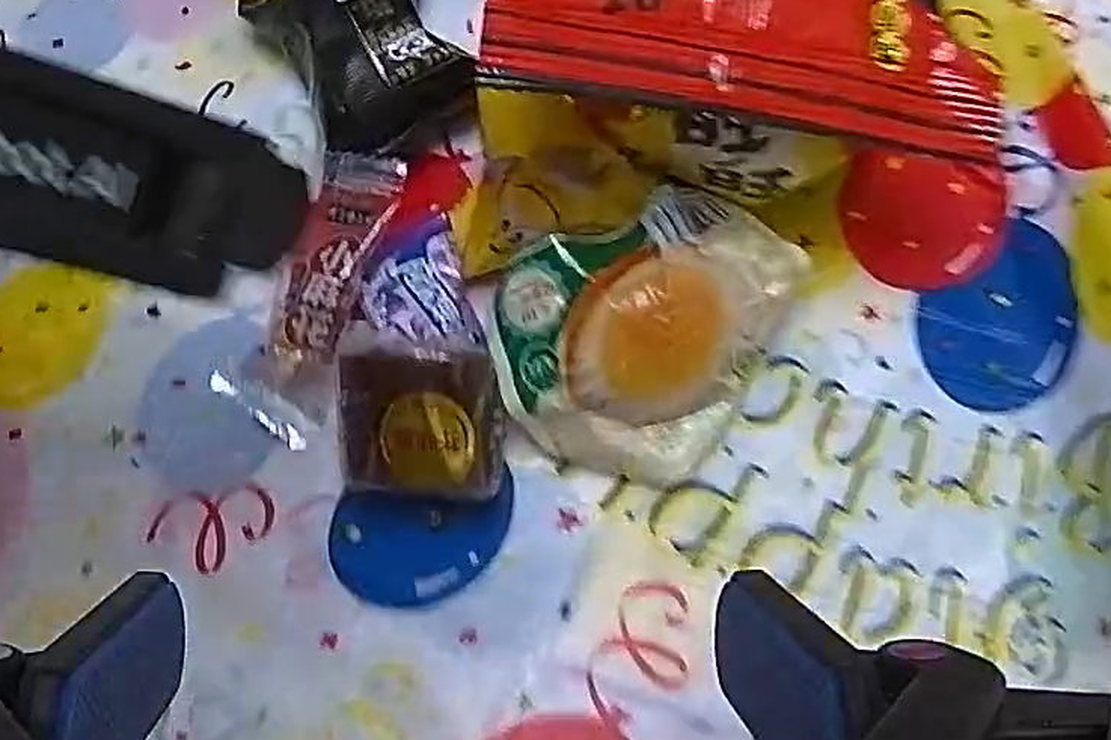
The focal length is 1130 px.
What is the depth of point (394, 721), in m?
0.23
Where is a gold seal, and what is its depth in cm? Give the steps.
Pixel: (425, 431)
Opposite edges: (427, 392), (427, 489)
Apparent size = 489 − 392 = 97 px
Real size ≈ 1.9 cm
Distance from the camera = focal length × real size ÷ apparent size = 1130 × 1.9 ÷ 97 = 22.1 cm
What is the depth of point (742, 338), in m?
0.23
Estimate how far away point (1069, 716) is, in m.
0.08
